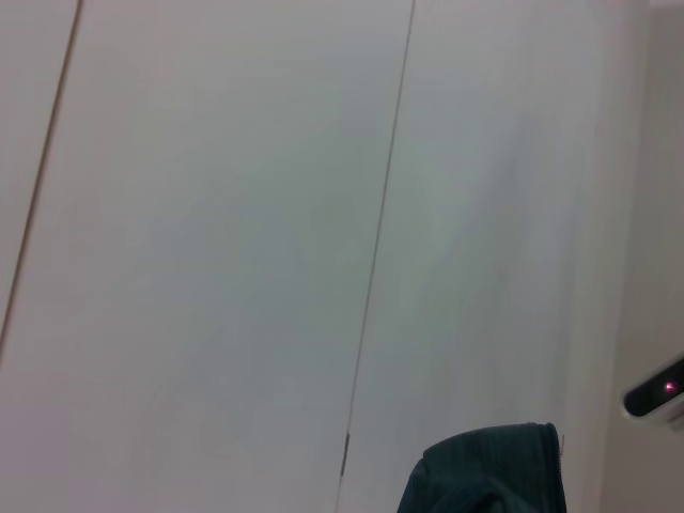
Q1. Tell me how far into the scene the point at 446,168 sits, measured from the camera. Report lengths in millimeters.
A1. 829 millimeters

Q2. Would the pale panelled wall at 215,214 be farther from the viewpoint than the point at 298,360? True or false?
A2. False

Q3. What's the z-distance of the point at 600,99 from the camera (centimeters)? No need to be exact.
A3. 134 centimeters

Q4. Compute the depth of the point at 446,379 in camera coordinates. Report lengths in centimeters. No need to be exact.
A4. 85 centimeters

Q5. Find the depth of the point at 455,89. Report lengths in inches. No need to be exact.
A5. 33 inches

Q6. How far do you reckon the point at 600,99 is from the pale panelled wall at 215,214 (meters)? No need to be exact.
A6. 1.08 meters

